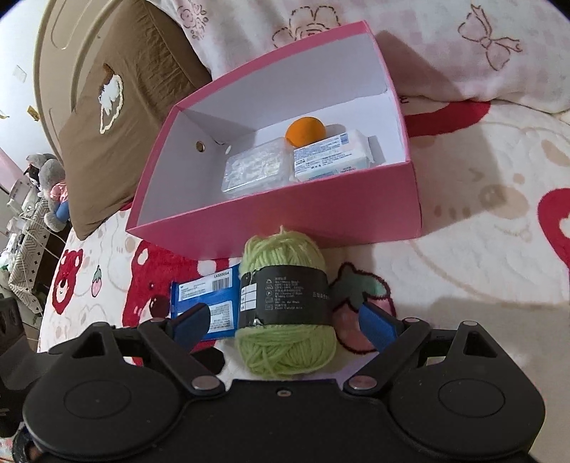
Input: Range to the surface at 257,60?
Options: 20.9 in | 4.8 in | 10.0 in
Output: 10.0 in
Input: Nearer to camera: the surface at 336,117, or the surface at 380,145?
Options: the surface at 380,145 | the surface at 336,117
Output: the surface at 380,145
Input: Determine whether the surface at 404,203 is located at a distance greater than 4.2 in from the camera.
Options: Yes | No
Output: Yes
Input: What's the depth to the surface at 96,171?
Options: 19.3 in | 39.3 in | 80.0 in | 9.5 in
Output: 19.3 in
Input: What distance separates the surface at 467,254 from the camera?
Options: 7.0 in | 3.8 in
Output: 7.0 in
